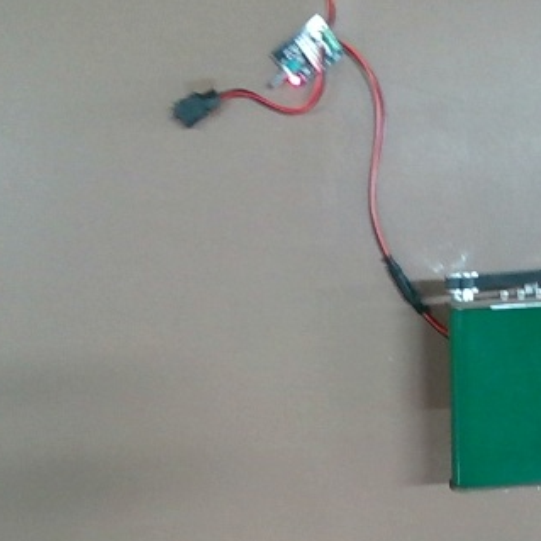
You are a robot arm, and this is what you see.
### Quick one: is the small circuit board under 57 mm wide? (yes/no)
yes

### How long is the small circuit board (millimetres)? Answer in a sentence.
It's about 56 mm long.

